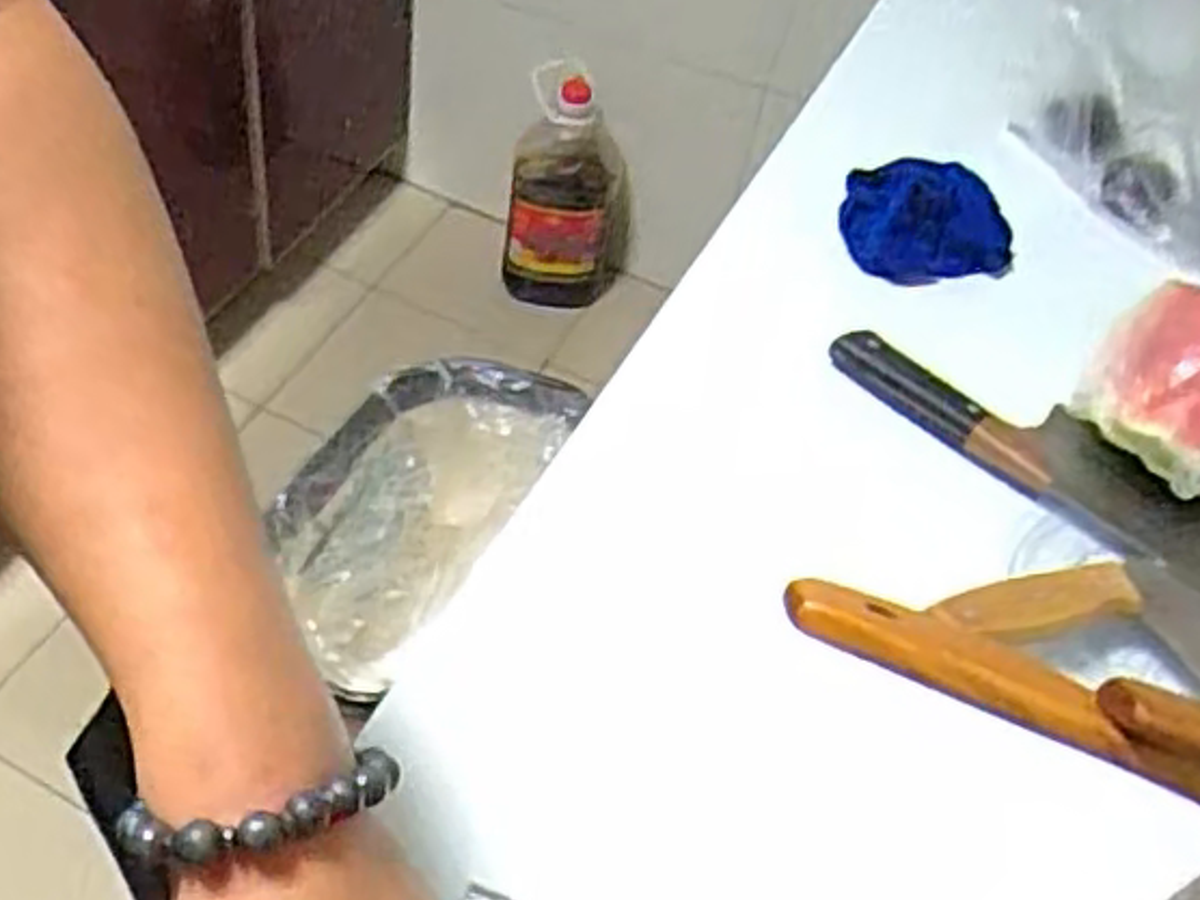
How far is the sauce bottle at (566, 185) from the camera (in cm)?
181.4
